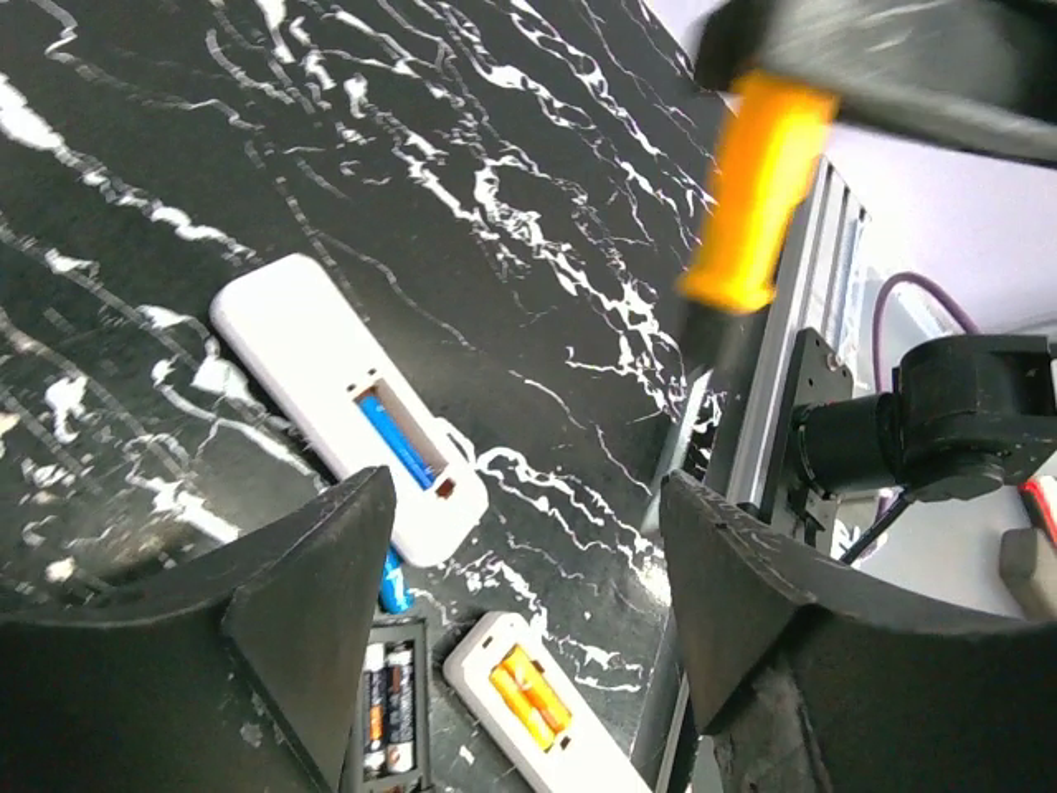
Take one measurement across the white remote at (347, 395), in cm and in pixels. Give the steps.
Physical span ≈ 13.1 cm
Opposite edges: (247, 274), (464, 536)
Span in pixels = √((464 - 247)² + (536 - 274)²) = 340 px
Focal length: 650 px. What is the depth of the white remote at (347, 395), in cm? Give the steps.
Depth = focal length · physical span / span in pixels = 650 · 13.1 / 340 = 25.0 cm
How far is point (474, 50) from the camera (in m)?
0.362
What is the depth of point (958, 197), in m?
0.598
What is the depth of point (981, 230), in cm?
61.7
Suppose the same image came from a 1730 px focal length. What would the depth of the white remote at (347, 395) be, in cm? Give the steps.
Depth = focal length · physical span / span in pixels = 1730 · 13.1 / 340 = 66.7 cm
